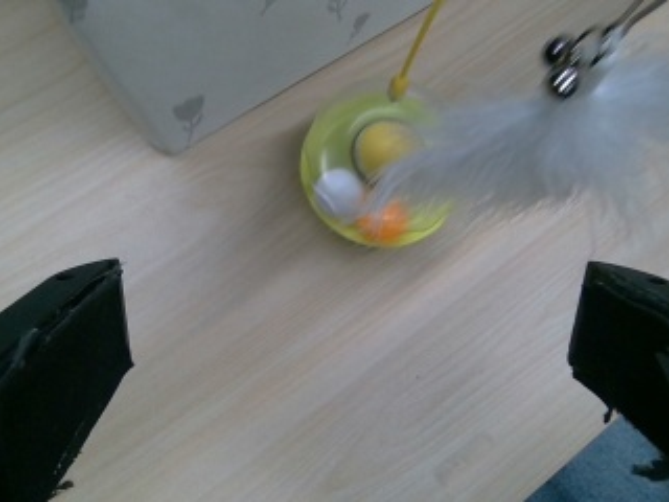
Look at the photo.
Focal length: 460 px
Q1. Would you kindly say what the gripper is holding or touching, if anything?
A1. The gripper does not appear to be holding or touching anything.

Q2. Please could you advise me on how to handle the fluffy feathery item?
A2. Grip it gently and avoid pulling on the soft strands, so that they don't come loose.

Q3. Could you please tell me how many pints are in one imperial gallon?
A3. Eight pints.

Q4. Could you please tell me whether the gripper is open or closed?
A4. It is open.

Q5. Is the separation between the spot at pixel (220, 53) and the camera under 40 centimeters?
A5. Yes.

